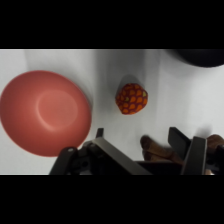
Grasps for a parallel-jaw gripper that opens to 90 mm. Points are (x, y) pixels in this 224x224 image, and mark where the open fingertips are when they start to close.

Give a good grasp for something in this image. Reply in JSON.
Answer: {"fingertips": [[118, 114], [142, 82]]}

